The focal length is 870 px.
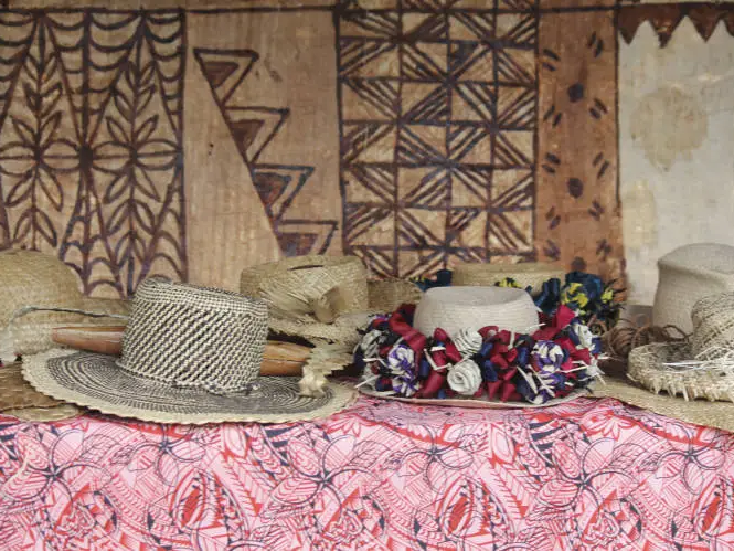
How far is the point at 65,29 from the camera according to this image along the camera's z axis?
3.80 metres

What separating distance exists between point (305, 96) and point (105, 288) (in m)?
1.23

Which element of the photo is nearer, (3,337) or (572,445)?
(572,445)

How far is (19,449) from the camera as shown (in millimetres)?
1389

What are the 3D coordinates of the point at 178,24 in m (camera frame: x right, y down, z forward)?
(-0.83, -1.10, 3.81)

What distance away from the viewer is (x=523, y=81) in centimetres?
385

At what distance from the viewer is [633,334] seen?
203 cm

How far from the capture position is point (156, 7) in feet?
12.5

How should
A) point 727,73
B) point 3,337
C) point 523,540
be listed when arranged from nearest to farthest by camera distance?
point 523,540
point 3,337
point 727,73

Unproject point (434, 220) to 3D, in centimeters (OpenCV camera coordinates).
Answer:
(30, -25, 390)

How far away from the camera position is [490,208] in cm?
390

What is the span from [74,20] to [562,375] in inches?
121

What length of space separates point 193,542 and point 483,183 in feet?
9.02

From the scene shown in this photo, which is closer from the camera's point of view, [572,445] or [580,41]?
[572,445]

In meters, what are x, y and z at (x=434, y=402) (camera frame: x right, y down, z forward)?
(0.12, 0.23, 1.55)

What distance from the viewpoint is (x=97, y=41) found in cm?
380

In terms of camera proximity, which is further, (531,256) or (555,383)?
(531,256)

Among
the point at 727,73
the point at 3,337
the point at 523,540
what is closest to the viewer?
the point at 523,540

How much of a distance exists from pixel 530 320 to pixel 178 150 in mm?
2543

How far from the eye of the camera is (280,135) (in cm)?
382

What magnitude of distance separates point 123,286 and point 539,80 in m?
2.06

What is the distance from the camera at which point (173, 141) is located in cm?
382

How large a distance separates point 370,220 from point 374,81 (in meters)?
0.62
